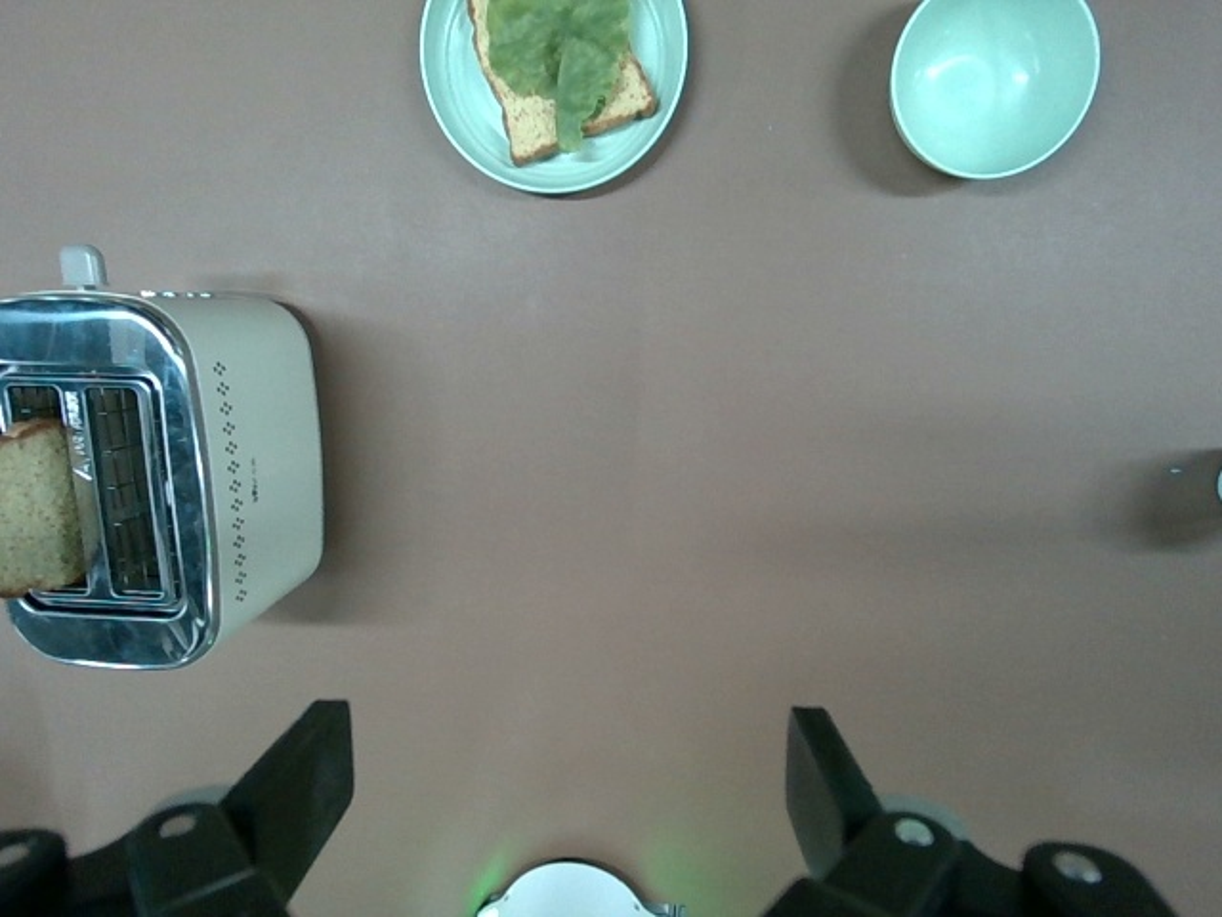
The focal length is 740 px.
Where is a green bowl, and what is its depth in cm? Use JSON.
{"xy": [995, 77], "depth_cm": 53.3}
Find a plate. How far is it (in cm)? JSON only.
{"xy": [464, 106], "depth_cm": 56.4}
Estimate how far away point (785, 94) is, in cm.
55.6
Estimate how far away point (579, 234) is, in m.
0.589
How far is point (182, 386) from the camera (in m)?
0.452
